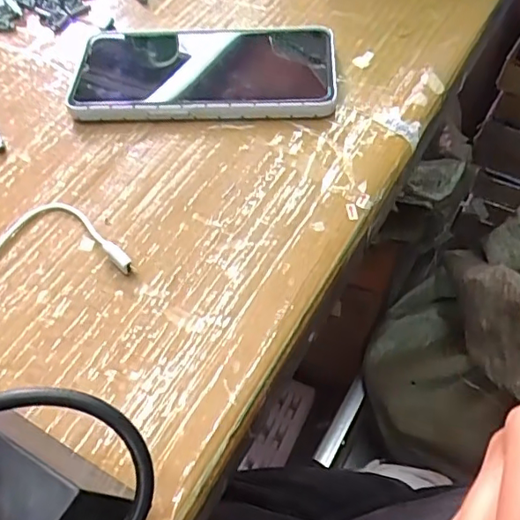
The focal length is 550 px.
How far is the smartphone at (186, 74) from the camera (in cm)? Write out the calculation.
Opposite edges: (73, 78), (336, 74)
True size across the view ≈ 16.7 cm
Apparent size = √((336 - 73)² + (78 - 74)²) = 263 px
Depth = focal length · true size / apparent size = 550 · 16.7 / 263 = 34.9 cm
